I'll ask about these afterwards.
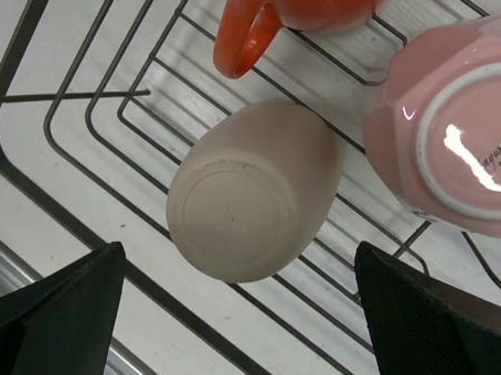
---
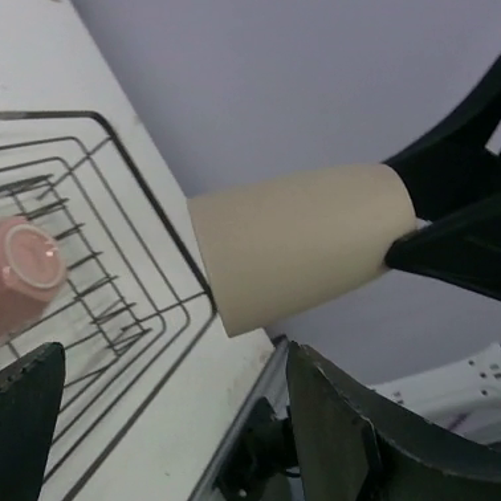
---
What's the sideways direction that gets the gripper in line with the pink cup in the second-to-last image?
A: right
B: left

A

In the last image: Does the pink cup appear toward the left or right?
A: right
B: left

B

